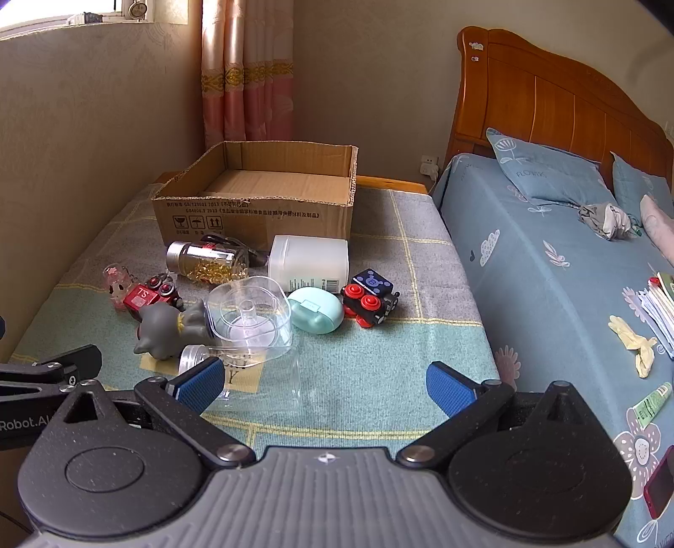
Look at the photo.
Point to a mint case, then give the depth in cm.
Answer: (316, 310), 30 centimeters
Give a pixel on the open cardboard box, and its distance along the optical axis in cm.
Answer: (253, 219), 36 centimeters
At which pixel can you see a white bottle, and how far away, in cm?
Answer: (310, 261), 33 centimeters
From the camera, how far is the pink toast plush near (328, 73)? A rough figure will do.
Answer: The camera can't see the pink toast plush from here.
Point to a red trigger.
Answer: The camera can't see the red trigger from here.
